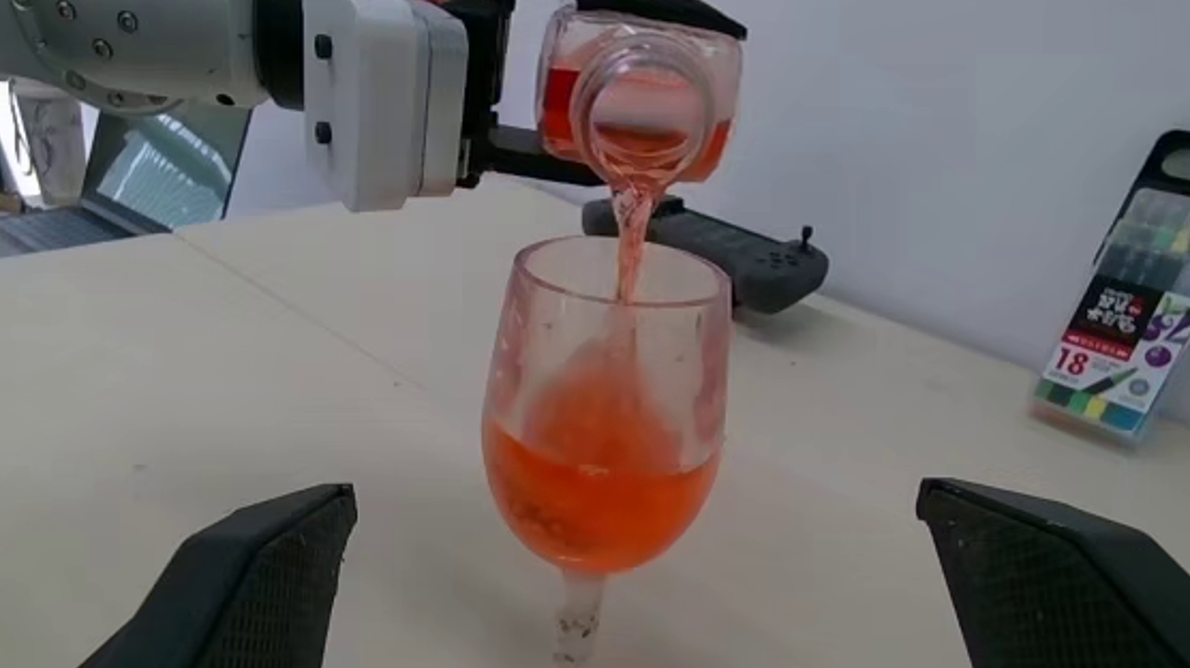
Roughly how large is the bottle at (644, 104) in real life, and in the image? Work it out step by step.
Physical size ≈ 5.5 cm
Edge pixels: (538, 84), (731, 121)
Size in pixels = √((731 - 538)² + (121 - 84)²) = 197 px
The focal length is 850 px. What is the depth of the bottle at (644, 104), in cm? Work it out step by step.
Distance = focal length · physical size / size in pixels = 850 · 5.5 / 197 = 23.7 cm
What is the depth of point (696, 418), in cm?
21.8
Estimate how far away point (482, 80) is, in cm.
23.0
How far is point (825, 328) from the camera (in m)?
0.66
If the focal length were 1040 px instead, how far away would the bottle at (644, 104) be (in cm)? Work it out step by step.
Distance = focal length · physical size / size in pixels = 1040 · 5.5 / 197 = 29.0 cm
